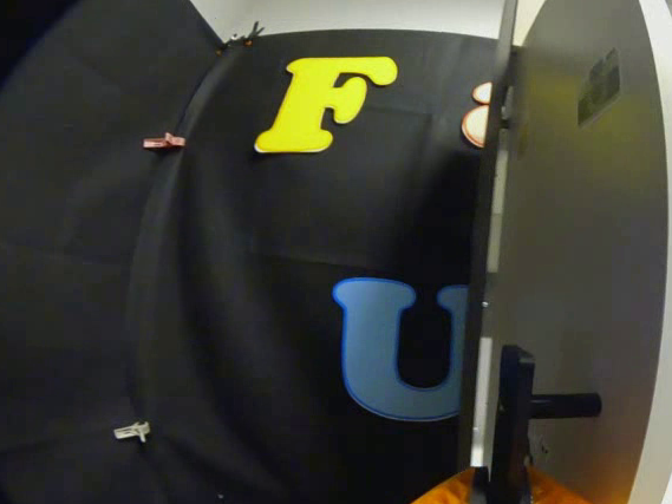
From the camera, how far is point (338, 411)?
71 centimeters

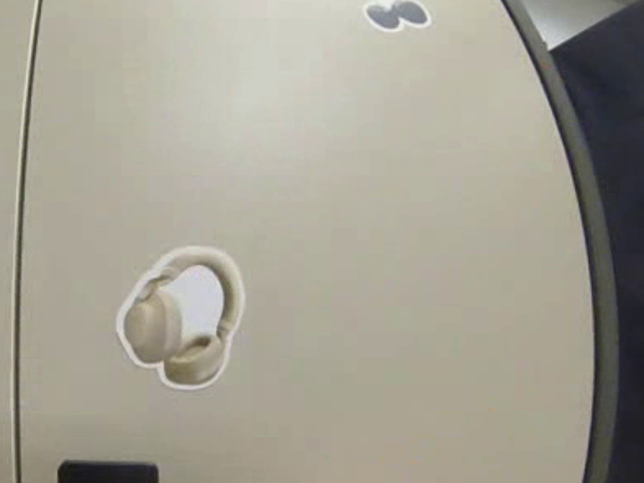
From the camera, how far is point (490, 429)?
20 centimeters

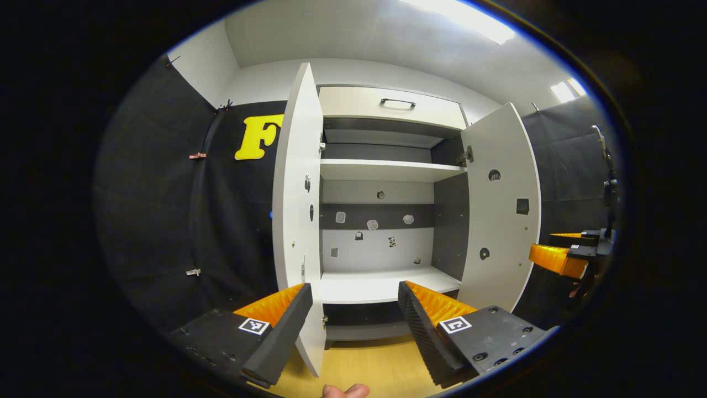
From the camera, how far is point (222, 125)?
77 centimeters

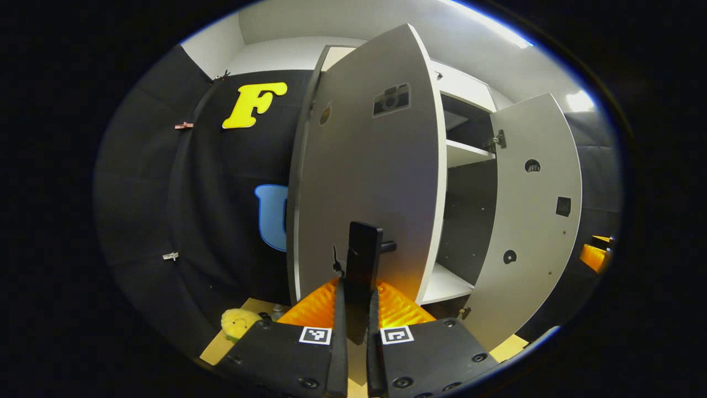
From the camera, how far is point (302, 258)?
30 centimeters

